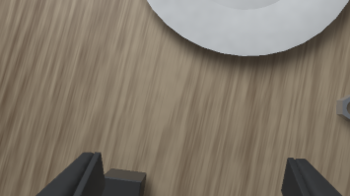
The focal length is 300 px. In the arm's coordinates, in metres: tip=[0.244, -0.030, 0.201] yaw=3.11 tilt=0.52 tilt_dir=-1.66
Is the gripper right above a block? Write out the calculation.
Block: at (123, 195)
Spot straight below the gripper: (188, 128)
Gap right in the image ~ -0.061 m
Gap up in the image ~ -0.063 m
Image right, in the arm's axes = (cos(yaw), sin(yaw)) = (cos(3.11), sin(3.11)) = (-1.000, 0.032)
Image up, in the arm's axes = (-sin(yaw), cos(yaw)) = (-0.032, -1.000)
Move = gap right * image right + gap up * image up = -0.061 * (-1.000, 0.032) + (-0.063) * (-0.032, -1.000) = (0.063, 0.061) m
New position = tip + move = (0.244, -0.030) + (0.063, 0.061) = (0.307, 0.031) m
Distance to move = sqrt(0.063**2 + 0.061**2) = 0.088 m
Lined up (within 0.02 m)? 0.088 >= 0.02, so no
